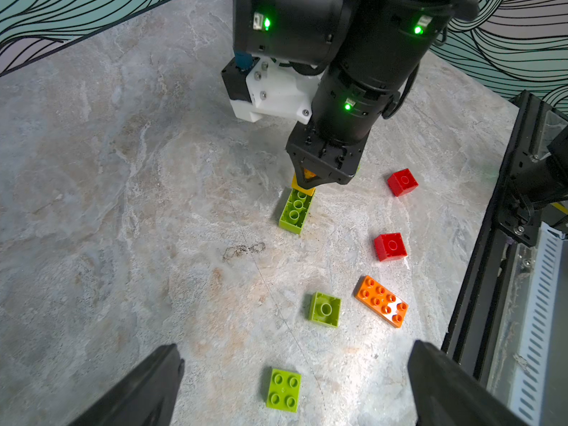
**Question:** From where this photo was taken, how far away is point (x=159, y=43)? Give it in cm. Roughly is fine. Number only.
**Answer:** 45

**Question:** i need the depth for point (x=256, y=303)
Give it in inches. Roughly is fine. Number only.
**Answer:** 12

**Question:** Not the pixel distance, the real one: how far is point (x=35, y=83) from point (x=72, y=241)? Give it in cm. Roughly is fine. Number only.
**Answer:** 26

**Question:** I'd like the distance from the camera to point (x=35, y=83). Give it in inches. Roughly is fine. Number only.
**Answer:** 15

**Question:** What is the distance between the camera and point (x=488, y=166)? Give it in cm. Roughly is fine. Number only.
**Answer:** 44

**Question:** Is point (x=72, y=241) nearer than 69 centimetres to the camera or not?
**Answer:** Yes

